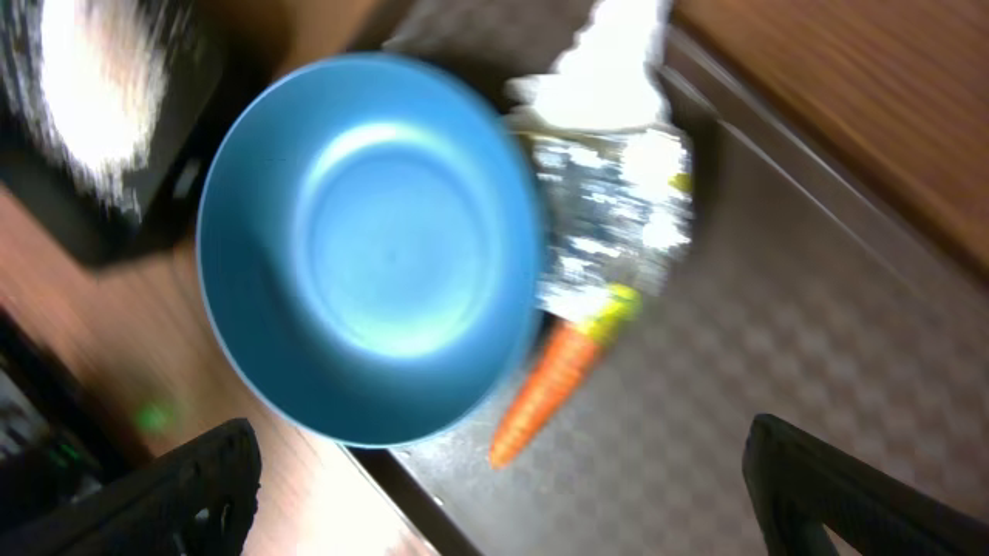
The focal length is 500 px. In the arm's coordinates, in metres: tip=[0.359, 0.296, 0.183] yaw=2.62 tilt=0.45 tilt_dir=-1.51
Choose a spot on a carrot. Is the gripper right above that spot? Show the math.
Carrot: pixel (575, 345)
Going straight down, the gripper lands at: (574, 328)
Error right in the image ≈ 0.001 m
Error up in the image ≈ -0.009 m
Image right, in the arm's axes = (cos(yaw), sin(yaw)) = (cos(2.62), sin(2.62)) = (-0.867, 0.498)
Image up, in the arm's axes = (-sin(yaw), cos(yaw)) = (-0.498, -0.867)
Move = error right × image right + error up × image up = 0.001 × (-0.867, 0.498) + (-0.009) × (-0.498, -0.867) = (0.004, 0.008) m
New position = tip + move = (0.359, 0.296) + (0.004, 0.008) = (0.363, 0.304) m
Length of the move = √(0.004² + 0.008²) = 0.009 m
Lined up (within 0.02 m)? 0.009 < 0.02, so yes
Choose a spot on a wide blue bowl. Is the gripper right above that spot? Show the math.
Wide blue bowl: pixel (373, 244)
Going straight down, the gripper lands at: (574, 328)
Error right in the image ≈ -0.124 m
Error up in the image ≈ 0.041 m
Image right, in the arm's axes = (cos(yaw), sin(yaw)) = (cos(2.62), sin(2.62)) = (-0.867, 0.498)
Image up, in the arm's axes = (-sin(yaw), cos(yaw)) = (-0.498, -0.867)
Move = error right × image right + error up × image up = -0.124 × (-0.867, 0.498) + 0.041 × (-0.498, -0.867) = (0.087, -0.097) m
New position = tip + move = (0.359, 0.296) + (0.087, -0.097) = (0.446, 0.199) m
Length of the move = √(0.087² + (-0.097)²) = 0.130 m
Lined up (within 0.02 m)? 0.130 ≥ 0.02, so no
